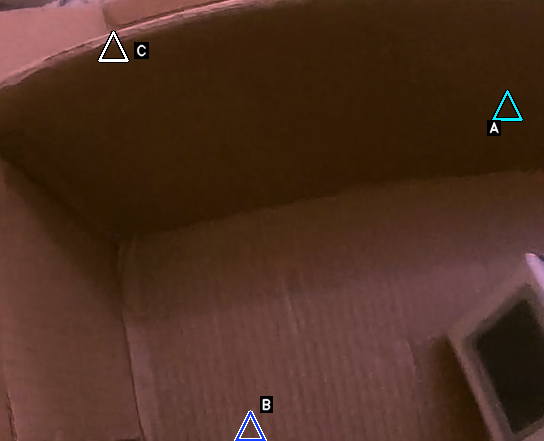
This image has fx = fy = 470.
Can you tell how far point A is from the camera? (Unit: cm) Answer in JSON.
{"answer_cm": 14.2}
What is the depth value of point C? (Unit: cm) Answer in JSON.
{"answer_cm": 9.8}
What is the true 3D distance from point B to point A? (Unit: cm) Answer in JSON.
{"answer_cm": 14.6}
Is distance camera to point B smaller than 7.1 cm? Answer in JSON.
{"answer": false}
